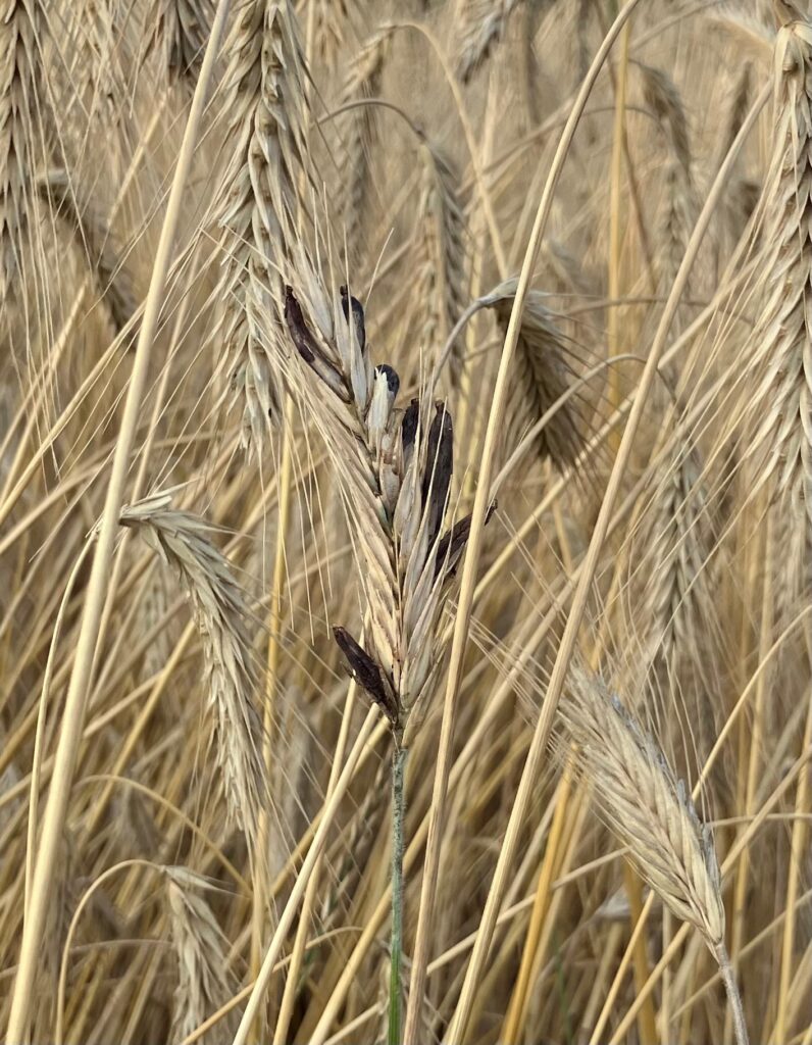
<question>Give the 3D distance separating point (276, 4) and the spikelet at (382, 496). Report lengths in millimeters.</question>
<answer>117 millimetres.</answer>
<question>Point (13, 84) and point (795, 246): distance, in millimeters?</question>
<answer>166 millimetres.</answer>
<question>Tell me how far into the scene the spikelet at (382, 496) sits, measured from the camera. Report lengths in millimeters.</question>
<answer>303 millimetres.</answer>
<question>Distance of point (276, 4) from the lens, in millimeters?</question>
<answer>358 millimetres.</answer>
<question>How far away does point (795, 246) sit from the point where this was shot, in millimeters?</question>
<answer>356 millimetres.</answer>
